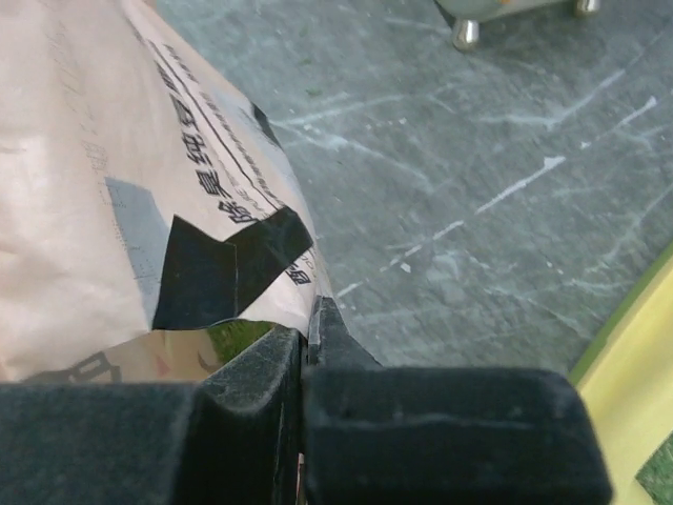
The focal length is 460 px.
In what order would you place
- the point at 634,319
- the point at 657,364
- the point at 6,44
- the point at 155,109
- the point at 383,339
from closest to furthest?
1. the point at 6,44
2. the point at 155,109
3. the point at 657,364
4. the point at 634,319
5. the point at 383,339

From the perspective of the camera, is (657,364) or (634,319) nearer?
(657,364)

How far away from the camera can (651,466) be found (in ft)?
1.074

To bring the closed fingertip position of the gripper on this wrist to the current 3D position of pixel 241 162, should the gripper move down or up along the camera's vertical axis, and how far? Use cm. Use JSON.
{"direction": "up", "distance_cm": 5.2}

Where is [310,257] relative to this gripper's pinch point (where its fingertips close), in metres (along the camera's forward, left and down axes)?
(0.008, 0.002, -0.016)

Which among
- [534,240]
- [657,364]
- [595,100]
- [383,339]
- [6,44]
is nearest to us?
[6,44]

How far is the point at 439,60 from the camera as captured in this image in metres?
0.412

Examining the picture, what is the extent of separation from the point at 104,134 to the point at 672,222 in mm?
449

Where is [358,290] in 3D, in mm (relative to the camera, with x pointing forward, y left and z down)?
(365, -17, 30)

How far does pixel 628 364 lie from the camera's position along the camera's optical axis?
279mm

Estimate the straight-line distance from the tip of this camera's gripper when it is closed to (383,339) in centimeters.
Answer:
21.9

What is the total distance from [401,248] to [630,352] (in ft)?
0.563

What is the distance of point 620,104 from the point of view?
417mm

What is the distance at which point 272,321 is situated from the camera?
12.3 centimetres

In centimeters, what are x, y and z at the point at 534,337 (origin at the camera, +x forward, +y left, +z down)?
(36.8, -16.0, 6.8)

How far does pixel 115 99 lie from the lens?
0.138 metres

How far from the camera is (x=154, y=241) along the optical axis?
129mm

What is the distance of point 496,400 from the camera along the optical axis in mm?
33

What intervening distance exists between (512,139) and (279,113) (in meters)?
0.206

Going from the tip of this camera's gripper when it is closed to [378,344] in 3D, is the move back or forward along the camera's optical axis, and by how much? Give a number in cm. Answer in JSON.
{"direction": "forward", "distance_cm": 20.8}

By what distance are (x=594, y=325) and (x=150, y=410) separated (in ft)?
1.351

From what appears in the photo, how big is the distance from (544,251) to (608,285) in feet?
0.198

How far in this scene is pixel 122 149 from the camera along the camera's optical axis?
13.5 cm

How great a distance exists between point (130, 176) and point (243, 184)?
41 millimetres

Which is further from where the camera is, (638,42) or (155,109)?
(638,42)

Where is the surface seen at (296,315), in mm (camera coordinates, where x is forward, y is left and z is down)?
(122, 11, 17)

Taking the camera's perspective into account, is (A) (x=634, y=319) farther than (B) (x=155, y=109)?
Yes
